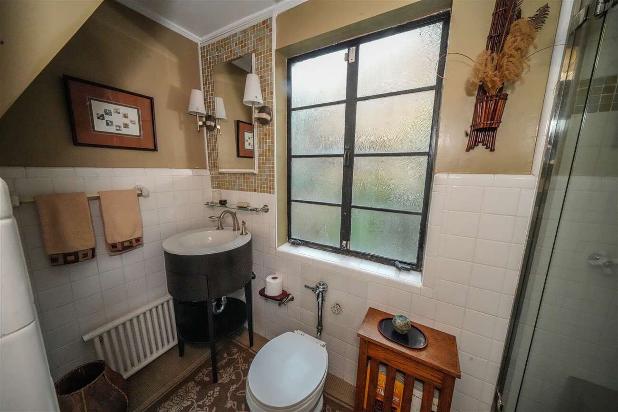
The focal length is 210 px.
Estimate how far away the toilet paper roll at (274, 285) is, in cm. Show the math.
Opposite edges: (273, 274), (273, 296)
Real size ~ 15.3 cm
Apparent size = 296 - 274 = 22 px
Depth = focal length * real size / apparent size = 210 * 15.3 / 22 = 146.0 cm
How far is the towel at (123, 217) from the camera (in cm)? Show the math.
Opposite edges: (118, 189), (123, 252)
Real size ~ 36.7 cm
Apparent size = sqrt((123 - 118)**2 + (252 - 189)**2) = 63 px
Depth = focal length * real size / apparent size = 210 * 36.7 / 63 = 122.3 cm
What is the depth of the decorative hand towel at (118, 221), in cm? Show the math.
Opposite edges: (119, 189), (125, 251)
Real size ~ 36.5 cm
Apparent size = sqrt((125 - 119)**2 + (251 - 189)**2) = 62 px
Depth = focal length * real size / apparent size = 210 * 36.5 / 62 = 123.6 cm
